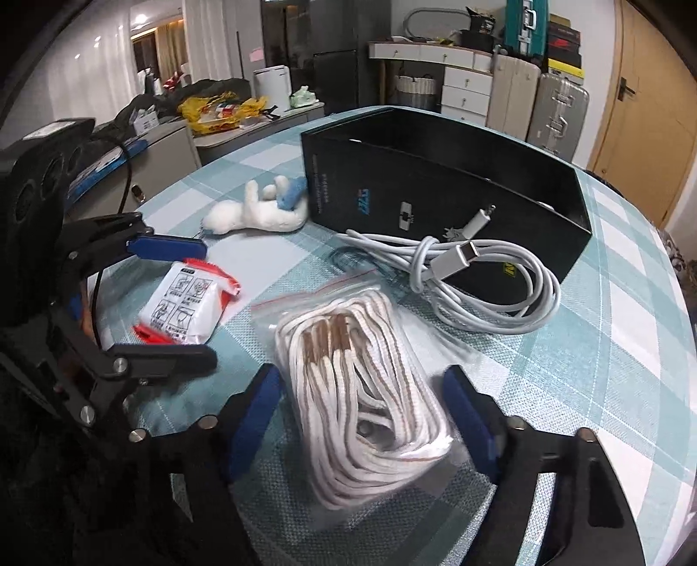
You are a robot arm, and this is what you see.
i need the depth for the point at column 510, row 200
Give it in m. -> About 0.099 m.
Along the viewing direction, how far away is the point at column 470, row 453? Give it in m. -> About 0.075 m.
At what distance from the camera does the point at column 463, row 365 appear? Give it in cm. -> About 12.6 cm.
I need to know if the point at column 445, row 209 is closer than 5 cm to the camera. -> No.
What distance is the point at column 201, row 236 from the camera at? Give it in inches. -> About 7.7 in.
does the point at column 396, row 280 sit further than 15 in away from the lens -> No.
